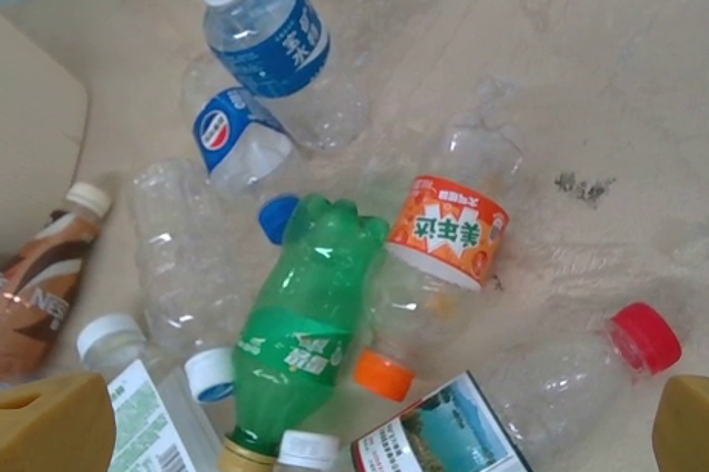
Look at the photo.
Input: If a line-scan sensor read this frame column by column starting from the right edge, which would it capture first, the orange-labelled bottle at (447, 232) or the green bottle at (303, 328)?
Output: the orange-labelled bottle
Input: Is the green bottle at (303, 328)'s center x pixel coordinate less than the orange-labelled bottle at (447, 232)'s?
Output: yes
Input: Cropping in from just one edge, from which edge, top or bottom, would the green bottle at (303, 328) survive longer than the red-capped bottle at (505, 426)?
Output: bottom
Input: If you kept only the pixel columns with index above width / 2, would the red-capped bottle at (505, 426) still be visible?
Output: yes
